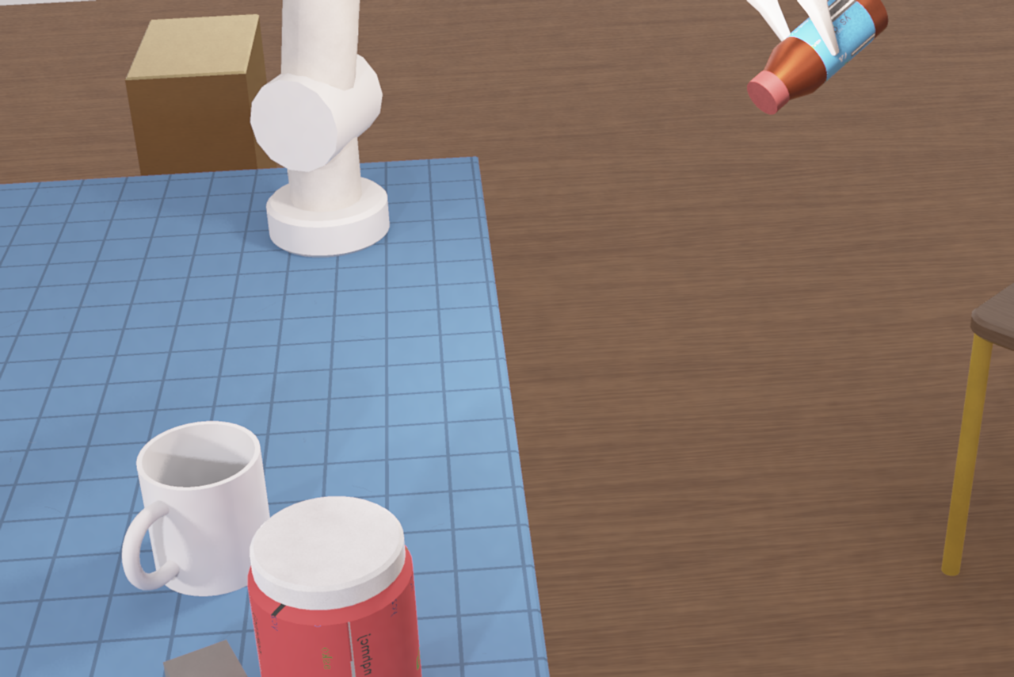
From where this photo was taken, how far away is the mug located at 201,517? (in centimetres) Roughly is fine. Write numbers in words.
Ninety centimetres.
How far do you reckon the mug located at 201,517 is from the bottle located at 813,55? (in centimetres) Roughly is fine. Write numbers in words.
Fifty-five centimetres.
Find the distance between the bottle located at 813,55 and the camera. (in centimetres) Roughly is fine. Write numbers in words.
One hundred ten centimetres.
Check: the spot at 124,468 nearer than 180 centimetres to camera? Yes or no?
Yes.
